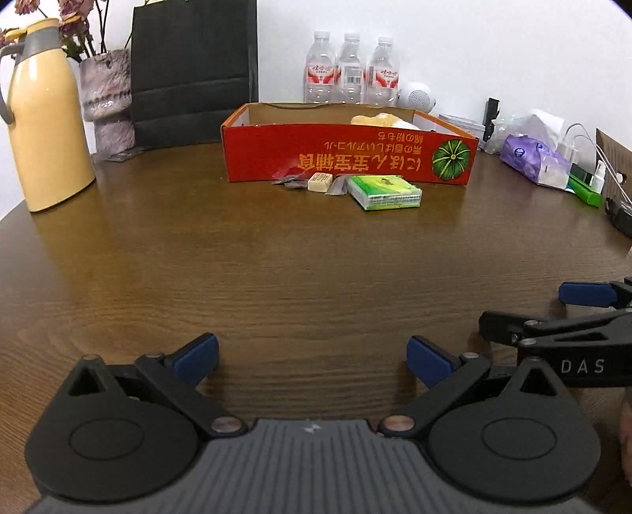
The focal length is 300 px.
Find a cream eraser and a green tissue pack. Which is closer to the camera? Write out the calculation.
Cream eraser: pixel (320, 182), depth ≈ 32.0 cm
Green tissue pack: pixel (385, 192), depth ≈ 28.5 cm
Comparison: 28.5 < 32.0
Closer to the camera: green tissue pack
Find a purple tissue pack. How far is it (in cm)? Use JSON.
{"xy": [533, 158], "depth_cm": 42.8}
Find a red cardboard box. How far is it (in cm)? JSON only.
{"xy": [348, 154], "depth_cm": 33.5}
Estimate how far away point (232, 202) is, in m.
0.30
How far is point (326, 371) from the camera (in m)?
0.15
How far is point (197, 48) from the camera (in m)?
0.41
